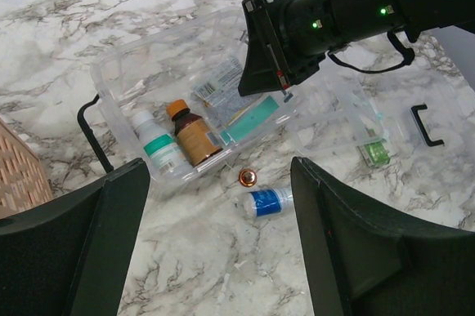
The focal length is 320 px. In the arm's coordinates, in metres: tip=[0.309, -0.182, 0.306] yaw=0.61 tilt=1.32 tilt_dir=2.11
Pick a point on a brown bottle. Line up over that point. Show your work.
Brown bottle: pixel (197, 140)
Spot straight below the gripper: (165, 232)
Gap right in the picture ≈ 0.027 m
Gap up in the picture ≈ 0.109 m
Picture right, in the arm's axes = (cos(yaw), sin(yaw)) = (cos(0.61), sin(0.61)) = (0.820, 0.573)
Picture up, in the arm's axes = (-sin(yaw), cos(yaw)) = (-0.573, 0.820)
Move = gap right · picture right + gap up · picture up = 0.027 · (0.820, 0.573) + 0.109 · (-0.573, 0.820) = (-0.040, 0.105) m
Target = tip + move = (0.309, -0.182) + (-0.040, 0.105) = (0.269, -0.077) m
Length of the move = √((-0.040)² + 0.105²) = 0.112 m
Already lined up (within 0.02 m)? 0.112 ≥ 0.02, so no
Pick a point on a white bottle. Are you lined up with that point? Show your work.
White bottle: pixel (164, 153)
Spot straight below the gripper: (165, 232)
Gap right in the picture ≈ -0.013 m
Gap up in the picture ≈ 0.088 m
Picture right, in the arm's axes = (cos(yaw), sin(yaw)) = (cos(0.61), sin(0.61)) = (0.820, 0.573)
Picture up, in the arm's axes = (-sin(yaw), cos(yaw)) = (-0.573, 0.820)
Move = gap right · picture right + gap up · picture up = -0.013 · (0.820, 0.573) + 0.088 · (-0.573, 0.820) = (-0.061, 0.065) m
Target = tip + move = (0.309, -0.182) + (-0.061, 0.065) = (0.248, -0.117) m
Length of the move = √((-0.061)² + 0.065²) = 0.089 m
Lined up (within 0.02 m)? 0.089 ≥ 0.02, so no
